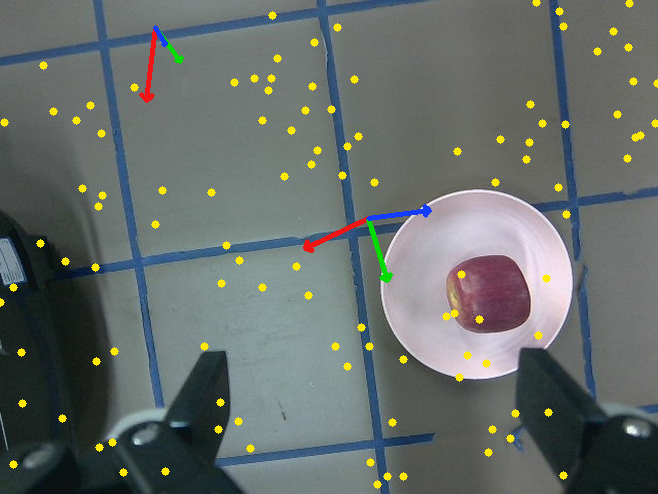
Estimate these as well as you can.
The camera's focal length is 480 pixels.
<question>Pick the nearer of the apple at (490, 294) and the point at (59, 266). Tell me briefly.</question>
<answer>The apple at (490, 294).</answer>
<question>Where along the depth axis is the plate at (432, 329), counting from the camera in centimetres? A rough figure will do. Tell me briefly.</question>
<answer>Estimated at 52 cm.</answer>
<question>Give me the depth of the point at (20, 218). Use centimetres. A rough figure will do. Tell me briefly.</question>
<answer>53 cm.</answer>
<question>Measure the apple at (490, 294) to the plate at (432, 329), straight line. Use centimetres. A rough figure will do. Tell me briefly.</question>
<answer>Estimated: 10 cm.</answer>
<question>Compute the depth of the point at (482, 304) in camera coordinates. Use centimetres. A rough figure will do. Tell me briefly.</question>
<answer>44 cm from the camera.</answer>
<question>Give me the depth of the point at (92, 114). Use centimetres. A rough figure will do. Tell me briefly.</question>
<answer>Around 52 cm.</answer>
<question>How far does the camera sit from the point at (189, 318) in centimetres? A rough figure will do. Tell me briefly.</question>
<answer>About 53 cm.</answer>
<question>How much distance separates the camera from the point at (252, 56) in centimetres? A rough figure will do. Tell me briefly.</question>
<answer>51 cm or so.</answer>
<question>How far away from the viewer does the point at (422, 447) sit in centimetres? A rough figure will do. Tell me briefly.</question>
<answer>Somewhere near 54 cm.</answer>
